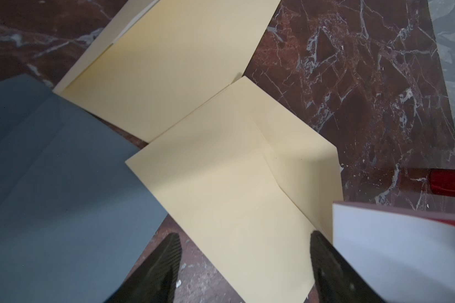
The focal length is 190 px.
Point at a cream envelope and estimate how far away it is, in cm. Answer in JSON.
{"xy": [239, 171], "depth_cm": 18.4}
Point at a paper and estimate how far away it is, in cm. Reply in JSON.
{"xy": [185, 50], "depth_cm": 16.9}
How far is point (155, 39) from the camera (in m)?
0.158
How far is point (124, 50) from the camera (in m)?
0.148
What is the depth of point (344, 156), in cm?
25.5
